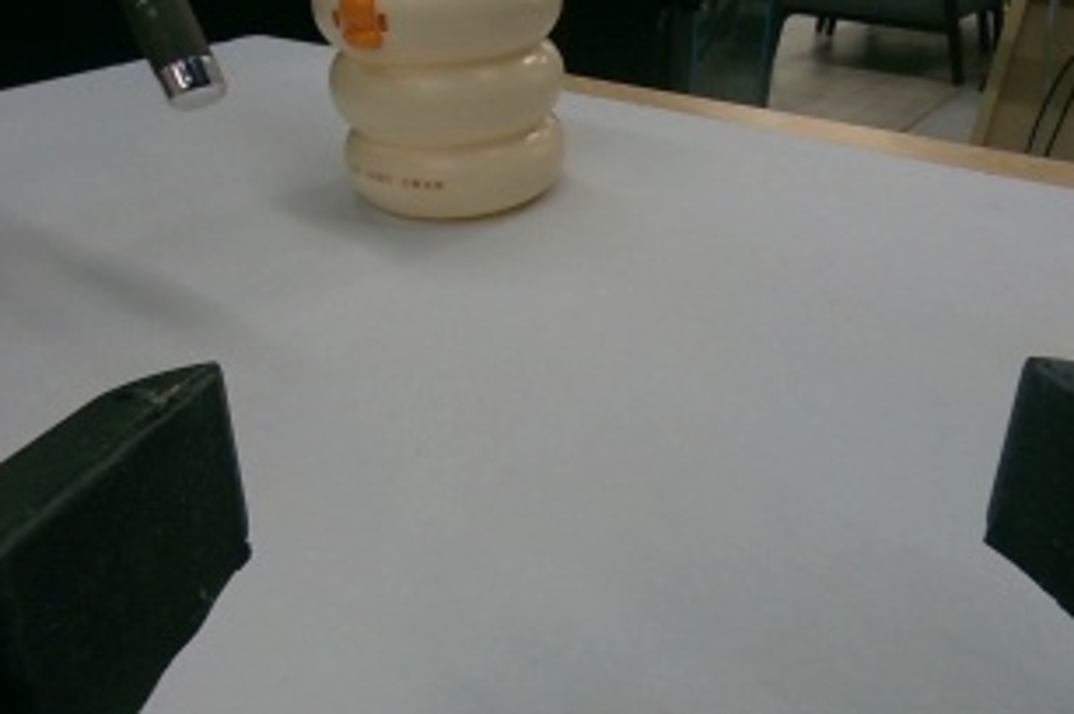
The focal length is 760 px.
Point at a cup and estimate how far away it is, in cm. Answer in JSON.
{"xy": [442, 99], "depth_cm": 30.1}
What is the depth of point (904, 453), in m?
0.20
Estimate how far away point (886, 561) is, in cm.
17.5
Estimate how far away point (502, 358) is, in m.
0.25
